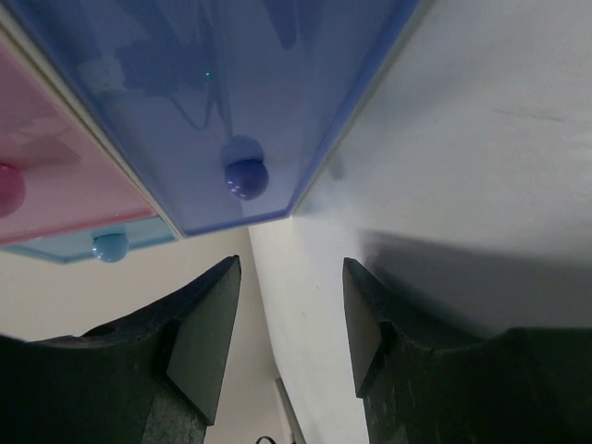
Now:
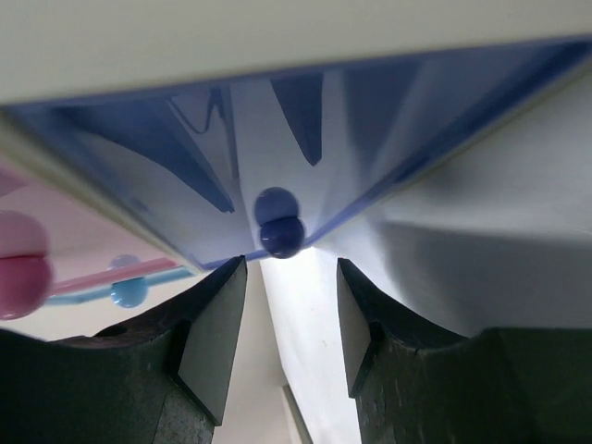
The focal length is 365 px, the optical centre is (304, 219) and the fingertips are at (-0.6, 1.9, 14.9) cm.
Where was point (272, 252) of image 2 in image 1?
[238, 195]
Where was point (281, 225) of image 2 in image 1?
[245, 168]
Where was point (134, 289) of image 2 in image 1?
[116, 245]
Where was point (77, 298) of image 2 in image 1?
[61, 258]
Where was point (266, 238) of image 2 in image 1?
[231, 181]
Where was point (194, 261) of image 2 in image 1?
[176, 224]
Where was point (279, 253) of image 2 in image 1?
[244, 195]
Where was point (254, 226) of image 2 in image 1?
[222, 170]
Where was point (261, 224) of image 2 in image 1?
[226, 166]
